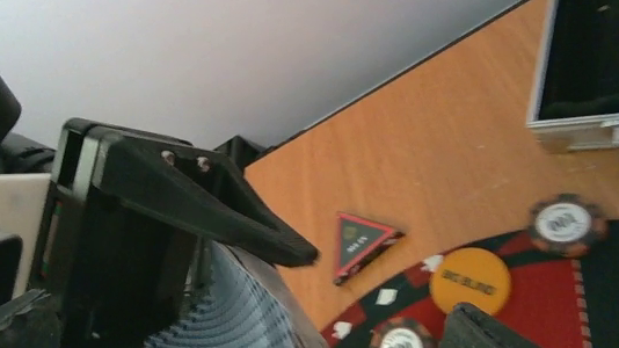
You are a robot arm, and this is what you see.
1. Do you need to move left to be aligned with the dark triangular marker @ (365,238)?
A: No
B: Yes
A
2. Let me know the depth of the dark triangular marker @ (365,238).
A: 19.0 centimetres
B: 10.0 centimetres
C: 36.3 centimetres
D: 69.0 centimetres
C
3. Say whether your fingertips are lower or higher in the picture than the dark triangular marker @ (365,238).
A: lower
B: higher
A
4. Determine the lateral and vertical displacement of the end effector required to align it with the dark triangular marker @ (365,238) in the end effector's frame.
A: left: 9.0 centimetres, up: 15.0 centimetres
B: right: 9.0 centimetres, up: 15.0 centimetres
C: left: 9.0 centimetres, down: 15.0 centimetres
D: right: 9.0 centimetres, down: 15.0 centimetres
D
